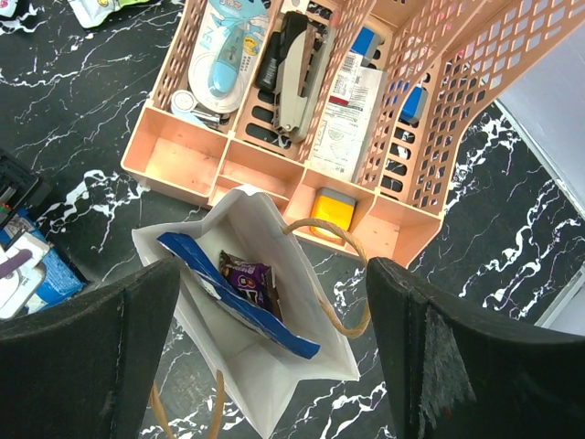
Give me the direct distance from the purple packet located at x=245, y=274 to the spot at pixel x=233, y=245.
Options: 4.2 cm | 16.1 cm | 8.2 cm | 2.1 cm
8.2 cm
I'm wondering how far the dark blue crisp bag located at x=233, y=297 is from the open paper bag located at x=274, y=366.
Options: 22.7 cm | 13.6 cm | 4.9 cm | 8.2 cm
8.2 cm
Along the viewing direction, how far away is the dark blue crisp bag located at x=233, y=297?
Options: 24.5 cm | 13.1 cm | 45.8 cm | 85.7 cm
24.5 cm
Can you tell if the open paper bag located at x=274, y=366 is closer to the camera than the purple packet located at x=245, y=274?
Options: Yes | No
Yes
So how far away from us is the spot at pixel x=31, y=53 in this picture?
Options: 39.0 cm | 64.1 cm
39.0 cm
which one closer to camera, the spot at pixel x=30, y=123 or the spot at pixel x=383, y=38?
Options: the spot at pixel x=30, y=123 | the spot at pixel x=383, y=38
the spot at pixel x=30, y=123
